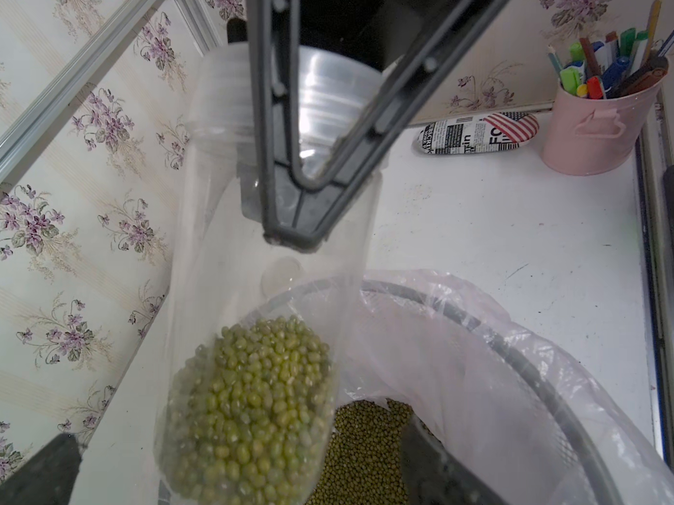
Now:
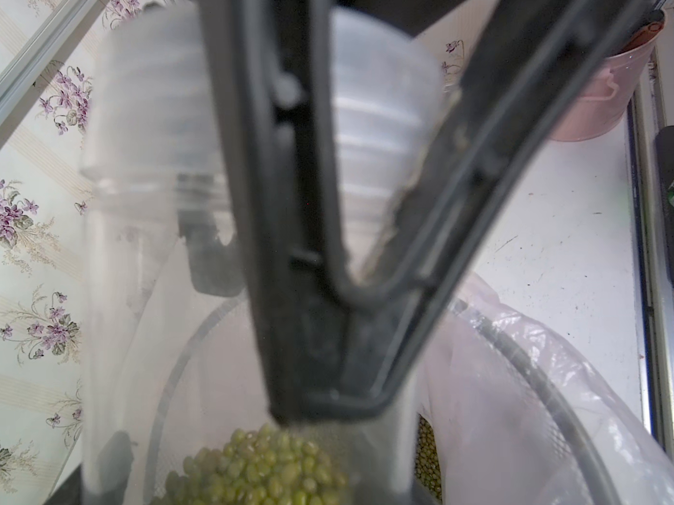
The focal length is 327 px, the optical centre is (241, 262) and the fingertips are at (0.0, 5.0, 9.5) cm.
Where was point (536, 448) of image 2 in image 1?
[546, 457]
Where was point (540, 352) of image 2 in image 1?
[549, 367]
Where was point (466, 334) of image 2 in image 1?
[479, 349]
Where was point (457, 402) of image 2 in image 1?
[469, 412]
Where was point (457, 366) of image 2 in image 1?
[470, 379]
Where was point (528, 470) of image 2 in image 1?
[538, 479]
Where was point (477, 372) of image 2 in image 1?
[489, 385]
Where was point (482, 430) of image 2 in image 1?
[494, 440]
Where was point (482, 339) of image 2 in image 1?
[494, 354]
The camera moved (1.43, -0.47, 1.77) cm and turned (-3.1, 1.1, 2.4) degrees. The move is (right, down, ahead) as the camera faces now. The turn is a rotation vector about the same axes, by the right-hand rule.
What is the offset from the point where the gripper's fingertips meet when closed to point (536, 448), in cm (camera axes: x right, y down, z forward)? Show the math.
Same point in image 1: (546, 457)
Lens distortion: small
Corrected for the turn = (546, 457) rotated by (3.1, -1.1, -2.4) degrees = (533, 419)
Disparity in y = 419 - 448 = -29 px
Pixels from centre = 419 - 262 = 157 px
Depth = (focal length * move down - pixels from centre * move ahead) / disparity = (327 * (-0.47) - 157 * 1.77) / (-29) = (-153.69 - 277.89) / (-29) = -431.58 / (-29) = 14.9 cm
Right of the camera ≈ 13.5 cm
Down from the camera ≈ 7.9 cm
Offset = (right, down, depth) - fingertips = (13.5, 7.9, 14.9) - (0.0, 5.0, 9.5) = (13.5, 2.9, 5.4) cm
Is that point where the fingertips would close? no
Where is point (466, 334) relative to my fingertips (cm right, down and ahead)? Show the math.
Same point in image 1: (479, 349)
Lens distortion: small, but non-square pixels can throw off triangulation
Depth by eye ≈ 16.5 cm
Right of the camera ≈ 11.4 cm
Down from the camera ≈ 3.4 cm
Offset = (right, down, depth) - fingertips = (11.4, 3.4, 16.5) - (0.0, 5.0, 9.5) = (11.4, -1.6, 7.0) cm
Is that point where the fingertips would close? no
